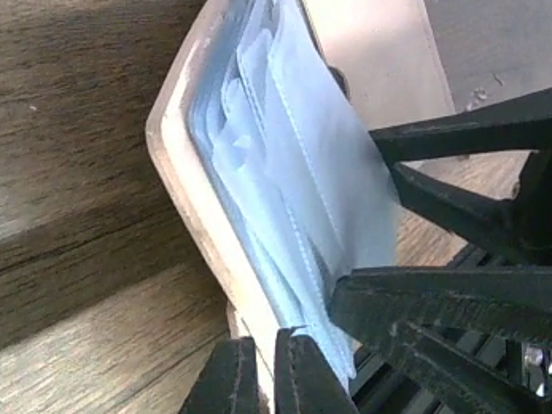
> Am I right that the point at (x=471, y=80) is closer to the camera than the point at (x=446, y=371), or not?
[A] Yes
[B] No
B
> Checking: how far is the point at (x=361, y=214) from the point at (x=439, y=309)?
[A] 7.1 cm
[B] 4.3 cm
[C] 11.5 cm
B
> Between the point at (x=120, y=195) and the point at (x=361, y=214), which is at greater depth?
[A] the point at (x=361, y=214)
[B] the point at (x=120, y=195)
A
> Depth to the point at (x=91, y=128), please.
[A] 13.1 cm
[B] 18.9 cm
A
